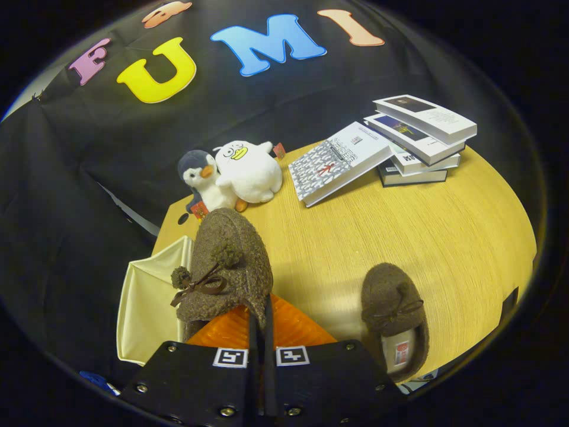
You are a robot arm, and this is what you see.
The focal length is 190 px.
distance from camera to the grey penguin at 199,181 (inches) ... 17
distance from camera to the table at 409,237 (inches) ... 12
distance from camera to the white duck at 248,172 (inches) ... 18
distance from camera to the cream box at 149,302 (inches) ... 11
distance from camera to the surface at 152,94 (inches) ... 19
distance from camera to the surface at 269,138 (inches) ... 28
